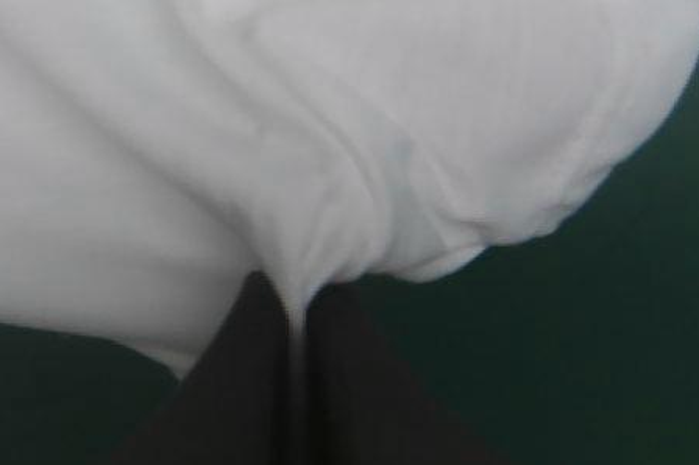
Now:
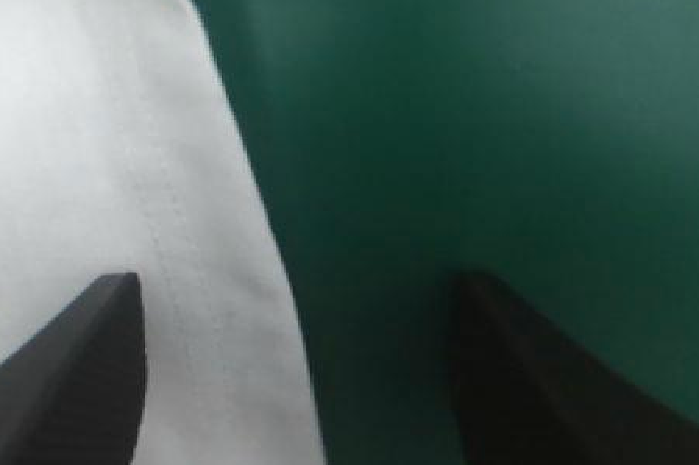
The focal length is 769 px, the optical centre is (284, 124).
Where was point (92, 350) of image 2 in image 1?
on the gripper
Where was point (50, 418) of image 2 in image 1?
on the gripper
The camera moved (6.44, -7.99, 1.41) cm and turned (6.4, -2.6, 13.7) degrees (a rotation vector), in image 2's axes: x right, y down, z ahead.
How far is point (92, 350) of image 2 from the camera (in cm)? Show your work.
Match in image 1: it moves with the camera, so can't triangulate
Depth: about 9.5 cm
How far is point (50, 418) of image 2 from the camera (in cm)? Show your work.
Match in image 1: it moves with the camera, so can't triangulate
Depth: about 8.1 cm
